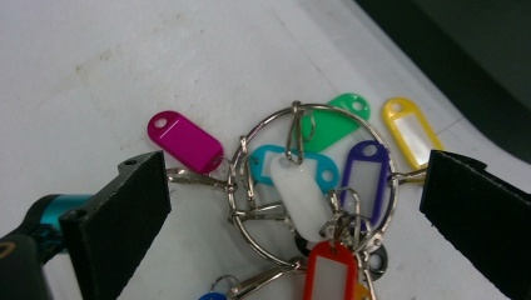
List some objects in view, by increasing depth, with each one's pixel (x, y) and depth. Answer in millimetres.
- red key tag: [332, 271], 118 mm
- silver metal clasp: [243, 289], 127 mm
- white key tag: [306, 205], 132 mm
- silver metal clasp: [418, 176], 142 mm
- silver metal clasp: [179, 175], 144 mm
- purple key tag: [366, 169], 145 mm
- blue key tag: [324, 170], 146 mm
- magenta key tag: [190, 145], 147 mm
- silver metal clasp: [294, 130], 150 mm
- green key tag: [322, 129], 153 mm
- yellow key tag: [410, 129], 153 mm

